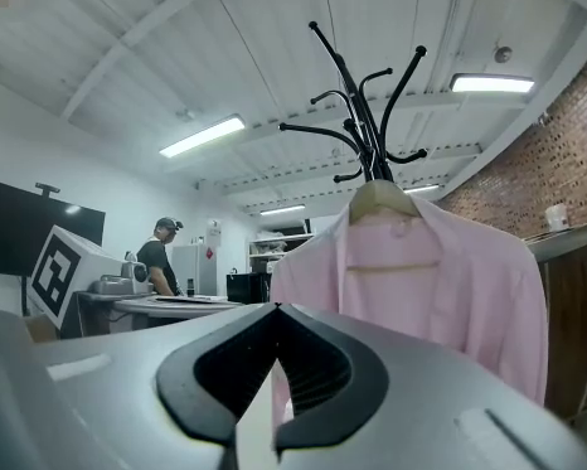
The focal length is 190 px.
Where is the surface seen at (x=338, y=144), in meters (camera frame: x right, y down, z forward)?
(0.721, -1.417, 2.758)

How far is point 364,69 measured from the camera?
4.713 ft

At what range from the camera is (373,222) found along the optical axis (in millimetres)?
296

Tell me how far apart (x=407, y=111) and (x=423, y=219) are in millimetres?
2442

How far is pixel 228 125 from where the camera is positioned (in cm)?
159.4

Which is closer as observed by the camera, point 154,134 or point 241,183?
point 154,134

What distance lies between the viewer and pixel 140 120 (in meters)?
1.68

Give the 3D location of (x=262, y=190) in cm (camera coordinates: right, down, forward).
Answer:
(-66.0, -94.3, 394.8)

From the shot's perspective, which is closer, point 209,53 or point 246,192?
point 209,53

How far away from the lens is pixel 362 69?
4.722 ft

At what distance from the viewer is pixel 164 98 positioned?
149.0 cm

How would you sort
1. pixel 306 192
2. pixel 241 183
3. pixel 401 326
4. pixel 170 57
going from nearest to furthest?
1. pixel 401 326
2. pixel 170 57
3. pixel 241 183
4. pixel 306 192

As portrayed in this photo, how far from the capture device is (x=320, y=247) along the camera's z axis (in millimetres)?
327

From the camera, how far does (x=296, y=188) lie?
4.21 metres

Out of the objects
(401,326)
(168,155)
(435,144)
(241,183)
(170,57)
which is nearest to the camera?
(401,326)

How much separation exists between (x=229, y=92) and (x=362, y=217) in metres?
2.11

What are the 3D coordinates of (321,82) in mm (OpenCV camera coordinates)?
(317, -1564, 1600)

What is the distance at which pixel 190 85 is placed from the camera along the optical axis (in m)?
1.41

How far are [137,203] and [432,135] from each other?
4.78 metres

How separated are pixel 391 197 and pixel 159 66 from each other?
217.6 cm

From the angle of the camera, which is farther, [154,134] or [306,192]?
[306,192]

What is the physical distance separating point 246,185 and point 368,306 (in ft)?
12.67

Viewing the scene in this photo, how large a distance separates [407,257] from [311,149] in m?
2.98
